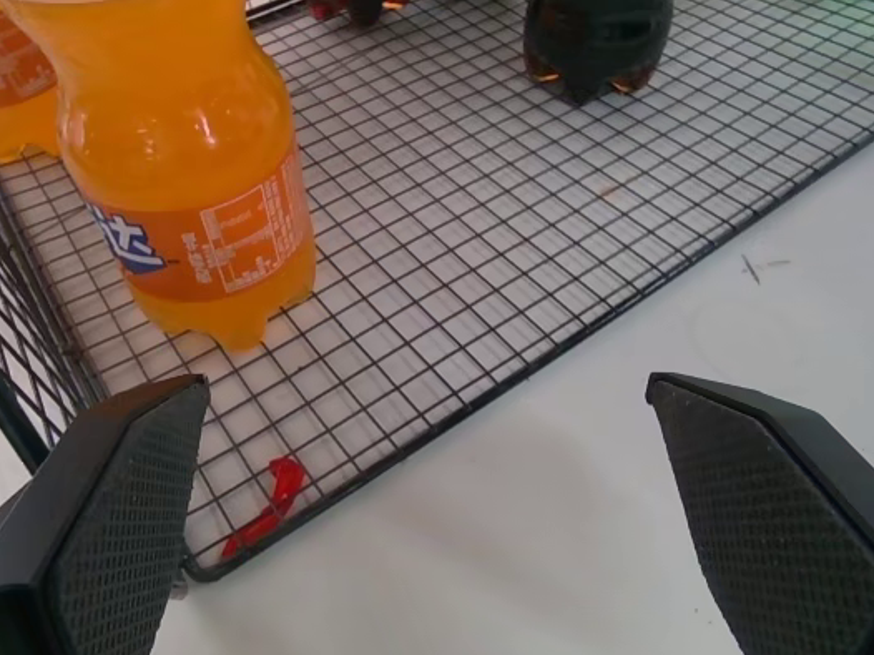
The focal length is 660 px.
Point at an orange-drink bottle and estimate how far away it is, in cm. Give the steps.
Pixel: (170, 147)
Edges: (60, 152), (290, 100)
Span in pixels = √((290 - 60)² + (152 - 100)²) = 236 px
Real span ≈ 6.1 cm
Distance = focal length · real span / span in pixels = 660 · 6.1 / 236 = 17.1 cm
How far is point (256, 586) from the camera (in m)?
0.172
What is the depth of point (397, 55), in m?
0.329
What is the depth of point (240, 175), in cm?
17.2
